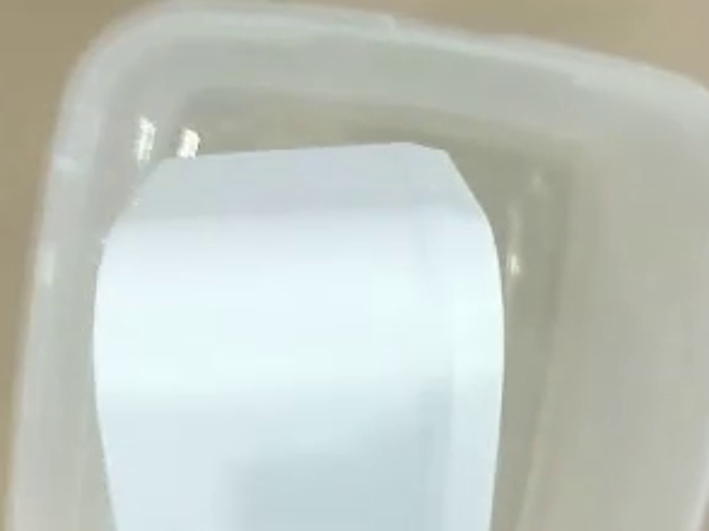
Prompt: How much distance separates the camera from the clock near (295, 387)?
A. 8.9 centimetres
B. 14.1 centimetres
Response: A

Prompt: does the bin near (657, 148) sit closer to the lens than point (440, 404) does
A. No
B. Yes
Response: A

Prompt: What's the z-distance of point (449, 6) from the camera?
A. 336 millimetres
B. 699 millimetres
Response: A

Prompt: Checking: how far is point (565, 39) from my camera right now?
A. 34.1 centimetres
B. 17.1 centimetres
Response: A

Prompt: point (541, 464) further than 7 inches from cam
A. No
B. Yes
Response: B

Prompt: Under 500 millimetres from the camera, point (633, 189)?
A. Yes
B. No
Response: A

